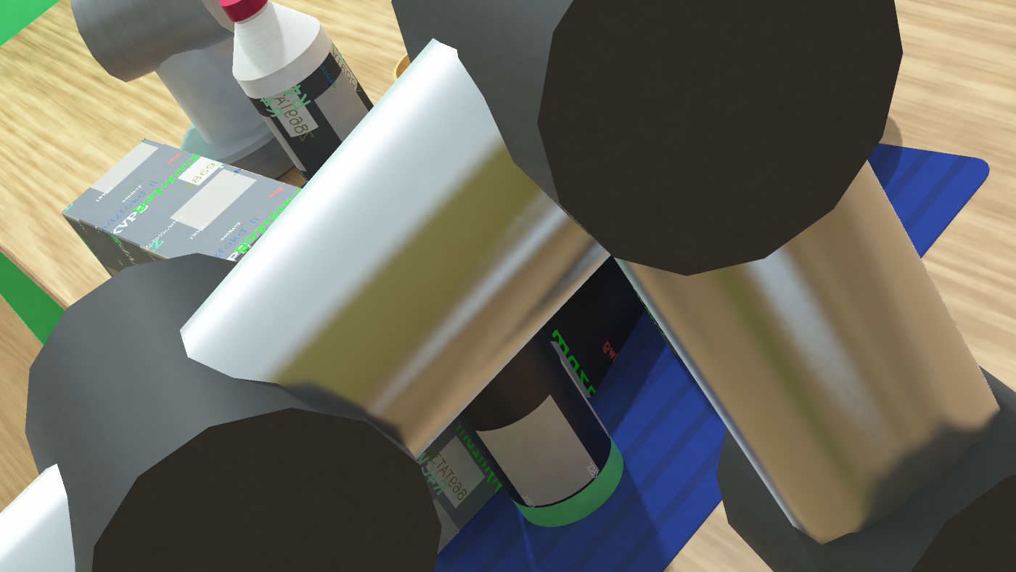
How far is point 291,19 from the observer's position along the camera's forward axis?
1.24 meters

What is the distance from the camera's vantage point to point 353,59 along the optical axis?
1.45 metres

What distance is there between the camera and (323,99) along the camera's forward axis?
49.21 inches

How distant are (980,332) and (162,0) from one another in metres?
0.65

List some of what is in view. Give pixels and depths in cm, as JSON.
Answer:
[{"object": "bottle", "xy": [295, 80], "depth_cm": 123.7}]

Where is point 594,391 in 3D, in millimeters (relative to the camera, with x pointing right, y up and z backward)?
(46, -56, -997)

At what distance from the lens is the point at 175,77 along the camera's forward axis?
4.373 feet

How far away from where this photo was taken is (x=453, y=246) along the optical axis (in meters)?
0.50

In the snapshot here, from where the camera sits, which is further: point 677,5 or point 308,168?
point 308,168

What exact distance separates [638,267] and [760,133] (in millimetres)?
70

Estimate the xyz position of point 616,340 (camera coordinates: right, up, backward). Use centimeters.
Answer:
(5.9, -2.9, -101.2)

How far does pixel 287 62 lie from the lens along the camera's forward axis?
123.0 cm

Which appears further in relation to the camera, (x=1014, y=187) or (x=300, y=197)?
(x=1014, y=187)

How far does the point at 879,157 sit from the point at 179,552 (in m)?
0.62

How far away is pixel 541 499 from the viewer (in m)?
0.92

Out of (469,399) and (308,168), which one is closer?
(469,399)

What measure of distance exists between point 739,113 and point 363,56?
996mm

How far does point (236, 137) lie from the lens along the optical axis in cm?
136.1
